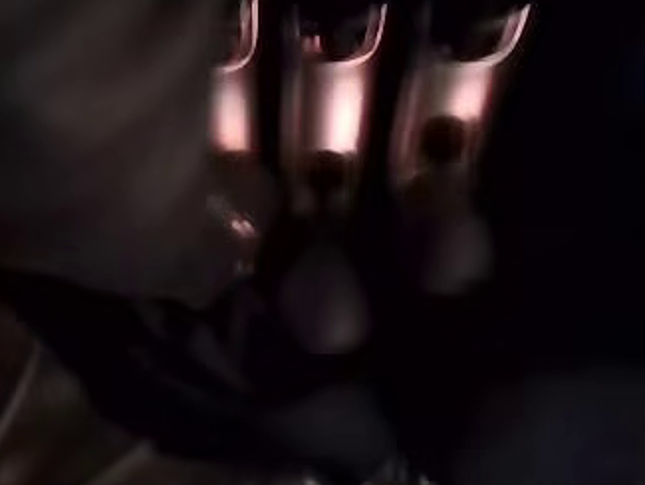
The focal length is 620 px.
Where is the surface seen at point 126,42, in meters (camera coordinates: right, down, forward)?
(-0.018, -0.018, 0.061)

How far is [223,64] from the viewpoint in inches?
3.22

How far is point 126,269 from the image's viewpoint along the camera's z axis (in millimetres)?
84

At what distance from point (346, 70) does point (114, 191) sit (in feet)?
0.11

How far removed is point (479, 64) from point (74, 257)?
0.06 metres

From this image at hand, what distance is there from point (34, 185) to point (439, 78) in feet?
0.17

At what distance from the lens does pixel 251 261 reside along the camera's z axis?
0.10m

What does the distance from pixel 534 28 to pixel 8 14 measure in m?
0.08

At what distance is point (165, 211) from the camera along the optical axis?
0.262 ft

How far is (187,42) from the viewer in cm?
6.6

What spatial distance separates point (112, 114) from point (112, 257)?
2.3 centimetres

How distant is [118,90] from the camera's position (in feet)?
0.21

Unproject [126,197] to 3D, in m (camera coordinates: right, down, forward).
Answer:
(-0.023, -0.005, 0.074)

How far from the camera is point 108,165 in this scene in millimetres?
69

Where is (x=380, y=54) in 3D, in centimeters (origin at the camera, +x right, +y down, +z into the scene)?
(0.7, -2.3, 8.6)

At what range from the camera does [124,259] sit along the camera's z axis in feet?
0.27

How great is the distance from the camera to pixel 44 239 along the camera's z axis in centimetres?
7.3
